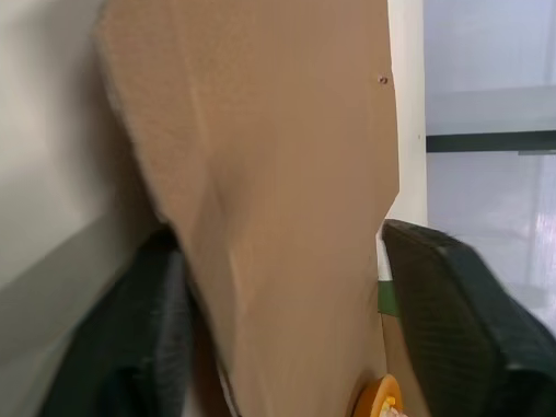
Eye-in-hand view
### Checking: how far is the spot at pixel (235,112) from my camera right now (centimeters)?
12.2 centimeters

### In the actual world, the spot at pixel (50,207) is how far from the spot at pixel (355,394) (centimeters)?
27.5 centimeters

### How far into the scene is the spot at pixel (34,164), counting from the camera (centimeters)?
7.2 centimeters

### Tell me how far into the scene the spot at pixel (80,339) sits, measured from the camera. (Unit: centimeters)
6.7 centimeters

